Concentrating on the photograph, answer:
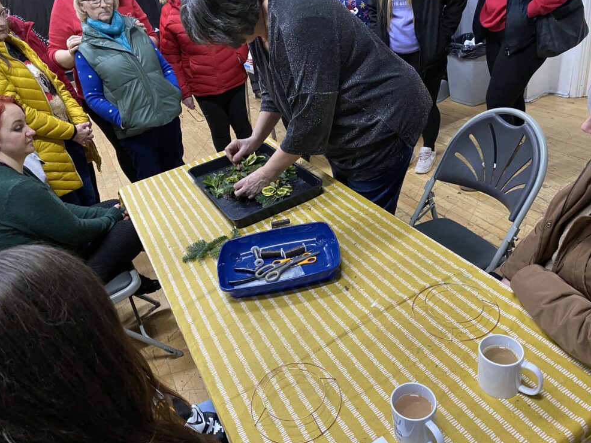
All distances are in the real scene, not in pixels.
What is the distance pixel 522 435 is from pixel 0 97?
1.91m

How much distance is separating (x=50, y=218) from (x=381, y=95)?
1.21 m

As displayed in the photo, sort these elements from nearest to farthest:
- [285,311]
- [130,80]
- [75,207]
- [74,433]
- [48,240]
[74,433] → [285,311] → [48,240] → [75,207] → [130,80]

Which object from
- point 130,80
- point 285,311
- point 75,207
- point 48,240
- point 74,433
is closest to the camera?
point 74,433

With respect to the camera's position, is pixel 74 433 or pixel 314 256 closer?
pixel 74 433

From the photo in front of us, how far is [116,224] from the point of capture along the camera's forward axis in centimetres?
180

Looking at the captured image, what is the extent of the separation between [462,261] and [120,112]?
6.31ft

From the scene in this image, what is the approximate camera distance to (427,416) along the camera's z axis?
2.22 ft

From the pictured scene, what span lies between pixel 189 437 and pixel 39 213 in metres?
1.08

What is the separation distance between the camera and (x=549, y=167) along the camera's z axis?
2.80 meters

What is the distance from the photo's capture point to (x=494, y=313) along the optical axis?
0.96m

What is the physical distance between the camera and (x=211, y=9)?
3.80ft

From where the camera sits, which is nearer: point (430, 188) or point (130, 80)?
point (430, 188)

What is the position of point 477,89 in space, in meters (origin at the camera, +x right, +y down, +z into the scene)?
(1.65, -1.20, 3.86)

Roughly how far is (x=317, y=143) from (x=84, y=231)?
0.96 meters

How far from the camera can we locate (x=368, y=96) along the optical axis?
1.35 m

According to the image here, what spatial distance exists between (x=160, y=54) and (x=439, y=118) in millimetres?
1902

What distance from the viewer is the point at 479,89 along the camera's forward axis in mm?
3875

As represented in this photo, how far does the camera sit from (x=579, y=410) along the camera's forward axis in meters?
0.74

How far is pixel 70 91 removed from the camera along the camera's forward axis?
2499mm

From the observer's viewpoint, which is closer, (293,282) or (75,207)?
(293,282)

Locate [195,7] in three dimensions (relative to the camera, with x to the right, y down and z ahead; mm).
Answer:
(-276, -589, 1171)

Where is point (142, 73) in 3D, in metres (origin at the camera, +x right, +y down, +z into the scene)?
(-0.82, -0.79, 2.27)
